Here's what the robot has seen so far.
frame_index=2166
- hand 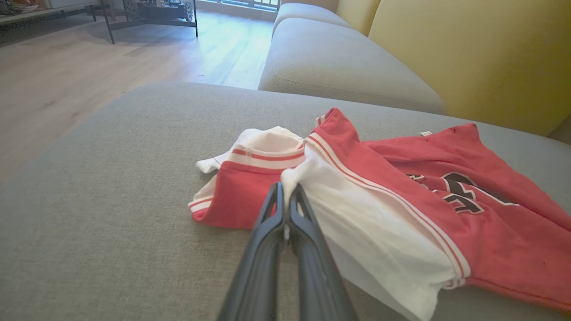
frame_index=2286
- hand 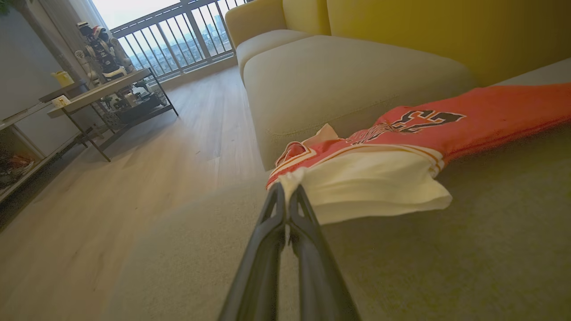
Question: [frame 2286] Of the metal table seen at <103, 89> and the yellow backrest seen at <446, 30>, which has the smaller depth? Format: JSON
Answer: {"estimate": "yellow backrest"}

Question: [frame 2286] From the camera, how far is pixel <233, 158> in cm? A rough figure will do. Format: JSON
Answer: {"estimate_cm": 113}

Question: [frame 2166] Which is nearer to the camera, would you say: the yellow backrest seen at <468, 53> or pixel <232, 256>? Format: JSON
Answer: {"estimate": "pixel <232, 256>"}

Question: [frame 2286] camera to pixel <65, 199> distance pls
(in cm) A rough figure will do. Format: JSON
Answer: {"estimate_cm": 134}

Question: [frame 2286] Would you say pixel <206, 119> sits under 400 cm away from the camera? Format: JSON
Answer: {"estimate": true}

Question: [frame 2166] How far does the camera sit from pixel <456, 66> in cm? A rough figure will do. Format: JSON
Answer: {"estimate_cm": 65}

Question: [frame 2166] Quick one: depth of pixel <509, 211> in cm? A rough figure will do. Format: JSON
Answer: {"estimate_cm": 20}

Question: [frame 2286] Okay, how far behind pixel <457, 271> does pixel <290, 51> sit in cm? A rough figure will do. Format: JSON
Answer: {"estimate_cm": 94}

